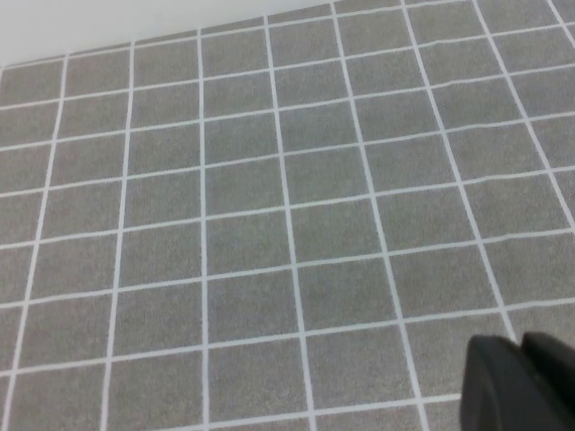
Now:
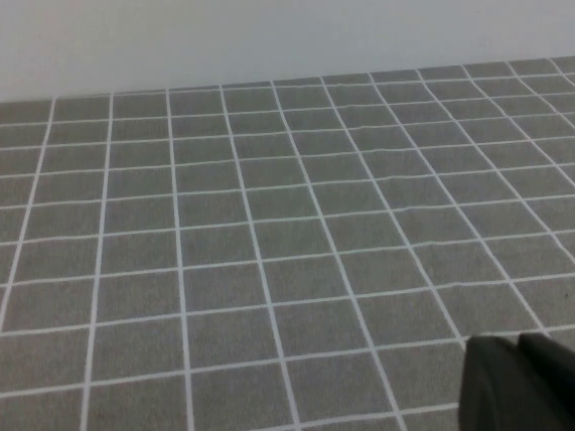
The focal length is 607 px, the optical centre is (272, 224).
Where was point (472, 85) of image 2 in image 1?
out of view
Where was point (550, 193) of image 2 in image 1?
out of view
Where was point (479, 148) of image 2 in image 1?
out of view
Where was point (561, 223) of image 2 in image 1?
out of view
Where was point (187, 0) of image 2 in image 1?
out of view
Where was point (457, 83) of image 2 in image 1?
out of view
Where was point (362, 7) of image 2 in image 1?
out of view
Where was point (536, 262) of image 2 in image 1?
out of view
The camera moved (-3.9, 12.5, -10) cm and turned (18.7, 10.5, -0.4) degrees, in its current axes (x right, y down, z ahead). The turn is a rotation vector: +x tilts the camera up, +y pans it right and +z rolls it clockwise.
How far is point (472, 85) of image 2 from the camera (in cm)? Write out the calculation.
In image 1: out of view, so can't triangulate
Depth by eye ≈ 59.3 cm
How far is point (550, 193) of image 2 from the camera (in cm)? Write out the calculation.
In image 1: out of view, so can't triangulate
Depth by eye ≈ 45.7 cm
